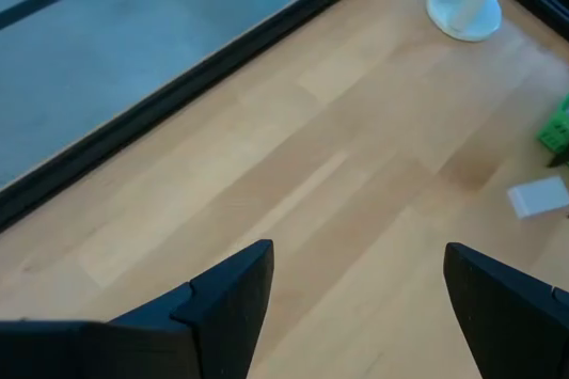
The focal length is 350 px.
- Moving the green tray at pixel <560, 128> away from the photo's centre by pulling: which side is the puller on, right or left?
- right
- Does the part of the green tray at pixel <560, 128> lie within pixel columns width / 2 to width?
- yes
